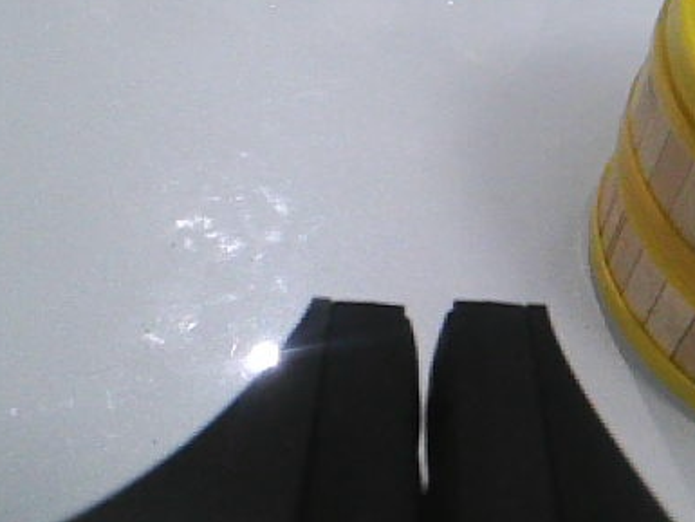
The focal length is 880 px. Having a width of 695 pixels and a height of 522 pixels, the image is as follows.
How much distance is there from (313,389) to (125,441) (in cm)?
29.3

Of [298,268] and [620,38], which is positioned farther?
[620,38]

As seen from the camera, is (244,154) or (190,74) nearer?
(244,154)

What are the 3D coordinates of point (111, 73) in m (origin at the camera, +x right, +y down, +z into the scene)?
(-0.131, -0.104, 0.497)

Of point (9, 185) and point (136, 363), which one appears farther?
point (9, 185)

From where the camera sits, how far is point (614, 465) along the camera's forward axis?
84 millimetres

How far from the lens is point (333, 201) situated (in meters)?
0.448

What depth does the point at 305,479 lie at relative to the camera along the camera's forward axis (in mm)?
82

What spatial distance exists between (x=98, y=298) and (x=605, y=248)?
232 mm

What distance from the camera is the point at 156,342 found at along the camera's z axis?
397 millimetres

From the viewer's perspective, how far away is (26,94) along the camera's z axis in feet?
1.586

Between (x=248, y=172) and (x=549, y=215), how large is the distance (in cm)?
15.6

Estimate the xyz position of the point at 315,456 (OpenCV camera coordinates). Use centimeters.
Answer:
(-0.3, 1.8, 8.6)

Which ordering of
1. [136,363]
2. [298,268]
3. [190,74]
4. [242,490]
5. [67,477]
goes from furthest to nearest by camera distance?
1. [190,74]
2. [298,268]
3. [136,363]
4. [67,477]
5. [242,490]

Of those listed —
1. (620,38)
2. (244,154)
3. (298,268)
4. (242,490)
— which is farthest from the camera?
(620,38)

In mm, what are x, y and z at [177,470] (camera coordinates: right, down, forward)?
(-15, 18, 82)

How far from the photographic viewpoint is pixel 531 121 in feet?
1.601

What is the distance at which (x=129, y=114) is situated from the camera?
47.7 centimetres

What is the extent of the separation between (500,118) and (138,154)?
0.645 ft

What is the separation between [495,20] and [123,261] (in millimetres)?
274

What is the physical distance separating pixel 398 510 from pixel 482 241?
363 millimetres

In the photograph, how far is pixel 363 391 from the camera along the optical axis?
97 millimetres

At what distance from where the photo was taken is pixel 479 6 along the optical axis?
21.61 inches
